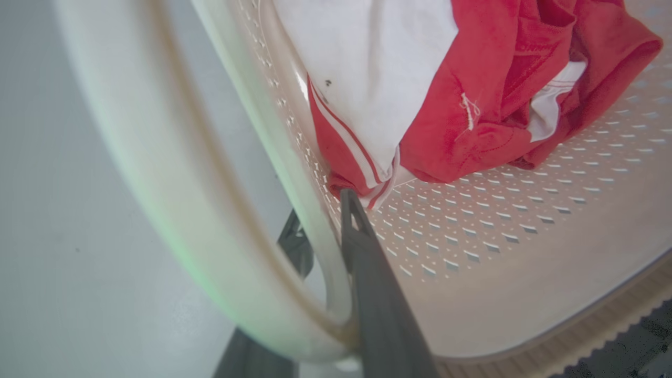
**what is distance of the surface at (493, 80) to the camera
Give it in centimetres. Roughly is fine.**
16 centimeters

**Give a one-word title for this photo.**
Laundry

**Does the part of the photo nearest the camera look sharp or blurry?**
Blurry

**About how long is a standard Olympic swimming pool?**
An Olympic swimming pool is 50 metres long.

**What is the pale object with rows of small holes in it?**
A plastic basket

